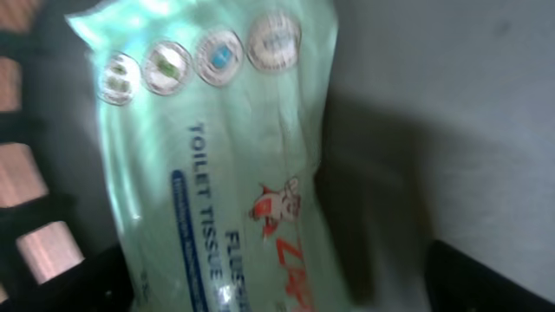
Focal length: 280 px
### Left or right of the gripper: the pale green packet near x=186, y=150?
Left.

